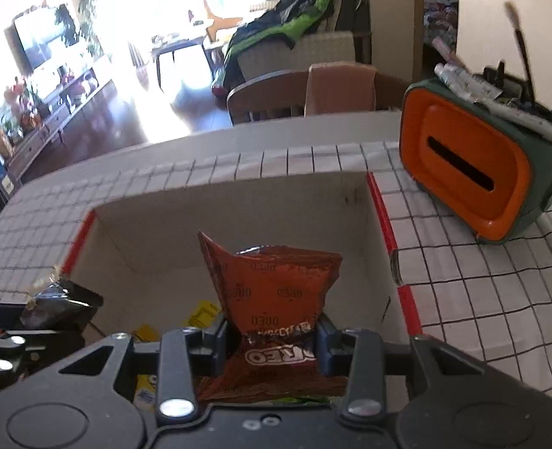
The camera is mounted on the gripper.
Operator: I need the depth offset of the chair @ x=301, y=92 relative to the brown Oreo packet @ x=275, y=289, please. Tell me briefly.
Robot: The range offset of the chair @ x=301, y=92 beyond the brown Oreo packet @ x=275, y=289 is 57.0 cm.
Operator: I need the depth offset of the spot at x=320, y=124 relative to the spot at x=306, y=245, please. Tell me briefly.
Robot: The range offset of the spot at x=320, y=124 beyond the spot at x=306, y=245 is 21.6 cm.
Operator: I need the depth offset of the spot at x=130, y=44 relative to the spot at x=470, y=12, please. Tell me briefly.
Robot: The range offset of the spot at x=130, y=44 beyond the spot at x=470, y=12 is 302.2 cm.
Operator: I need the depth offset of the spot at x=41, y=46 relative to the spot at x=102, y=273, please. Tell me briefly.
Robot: The range offset of the spot at x=41, y=46 beyond the spot at x=102, y=273 is 212.1 cm.
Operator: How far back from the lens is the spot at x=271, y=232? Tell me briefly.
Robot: The spot at x=271, y=232 is at a depth of 31.1 cm.
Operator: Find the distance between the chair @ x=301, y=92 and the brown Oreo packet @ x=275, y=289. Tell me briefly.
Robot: The straight-line distance between the chair @ x=301, y=92 and the brown Oreo packet @ x=275, y=289 is 66.2 cm.
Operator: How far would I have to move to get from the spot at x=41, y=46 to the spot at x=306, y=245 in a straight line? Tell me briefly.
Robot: Going straight from the spot at x=41, y=46 to the spot at x=306, y=245 covers 393.9 cm.
